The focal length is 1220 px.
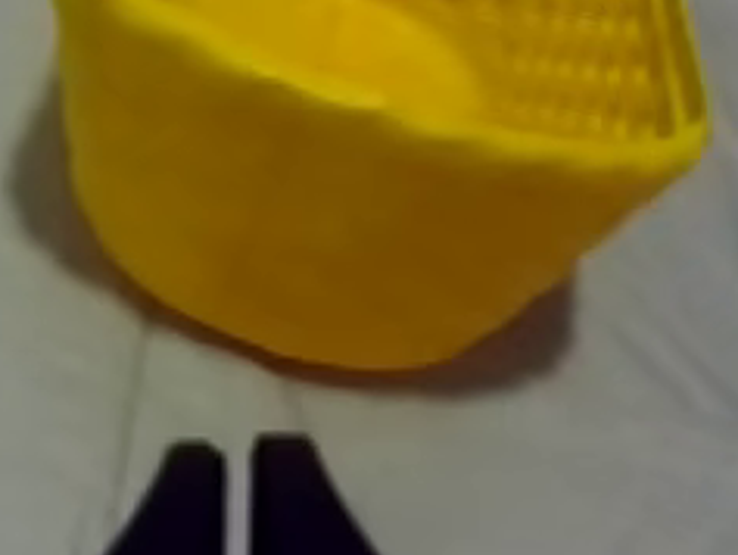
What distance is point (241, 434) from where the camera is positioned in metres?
0.325

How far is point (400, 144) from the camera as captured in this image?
10.70 inches

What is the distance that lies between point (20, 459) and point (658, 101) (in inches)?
8.04

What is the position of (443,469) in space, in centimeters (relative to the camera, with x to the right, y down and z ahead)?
(2.1, 5.4, 34.1)

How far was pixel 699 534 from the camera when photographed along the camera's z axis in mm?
355

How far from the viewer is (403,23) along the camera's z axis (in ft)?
1.549

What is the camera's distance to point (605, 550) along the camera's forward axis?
0.340 m

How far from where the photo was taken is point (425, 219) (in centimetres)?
29.0

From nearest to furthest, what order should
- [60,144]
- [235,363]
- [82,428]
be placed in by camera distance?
[82,428], [235,363], [60,144]

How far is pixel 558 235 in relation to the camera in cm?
30.3

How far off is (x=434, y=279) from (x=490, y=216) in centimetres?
2.8

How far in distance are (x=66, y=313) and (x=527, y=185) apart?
0.135 metres

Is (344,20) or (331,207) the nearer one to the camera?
(331,207)

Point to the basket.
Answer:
[375,79]

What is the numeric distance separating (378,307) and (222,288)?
0.138ft

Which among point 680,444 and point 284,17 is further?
point 284,17

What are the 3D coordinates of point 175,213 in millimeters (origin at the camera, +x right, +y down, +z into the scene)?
(-49, -16, 307)

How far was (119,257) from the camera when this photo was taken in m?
0.335
